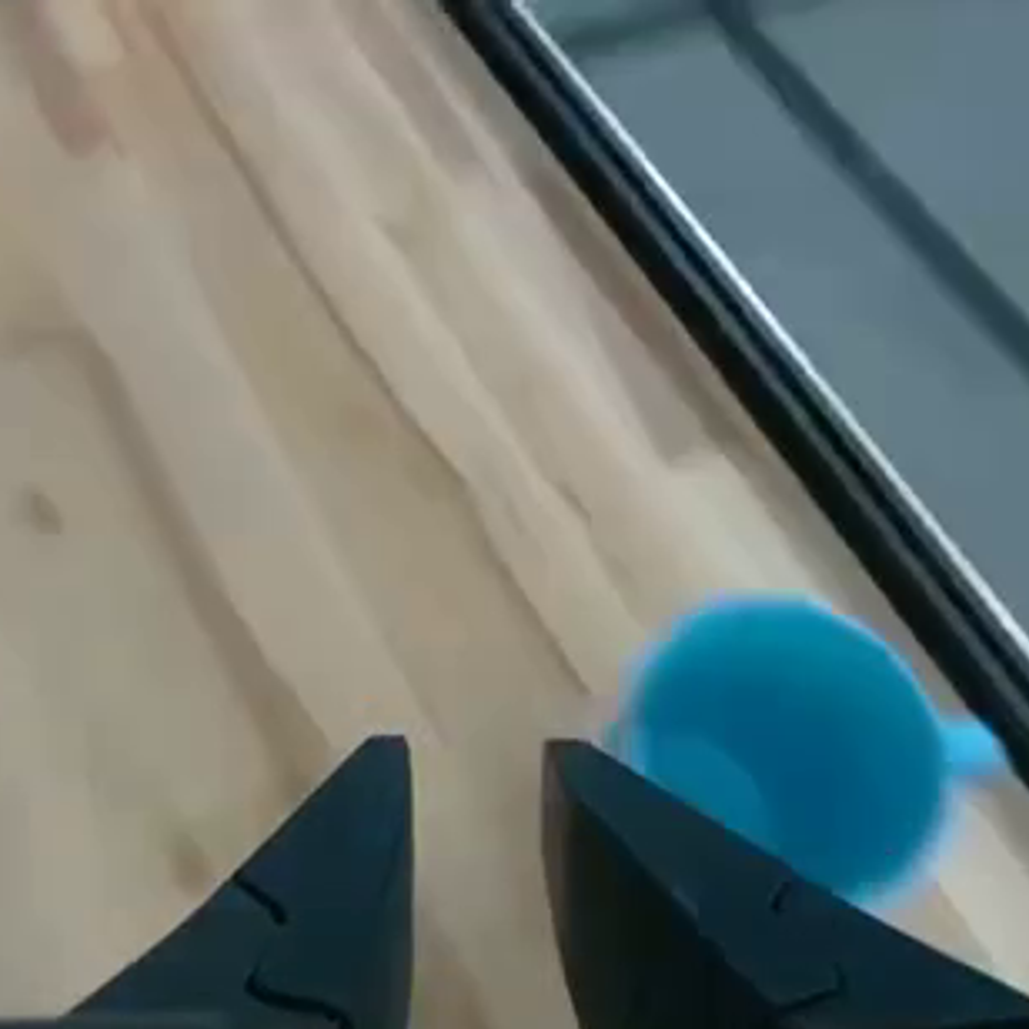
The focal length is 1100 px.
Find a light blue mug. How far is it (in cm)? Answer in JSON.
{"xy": [780, 723], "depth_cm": 33.3}
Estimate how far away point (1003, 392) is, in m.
1.620
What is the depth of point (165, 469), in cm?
42.1
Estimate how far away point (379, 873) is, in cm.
7.5
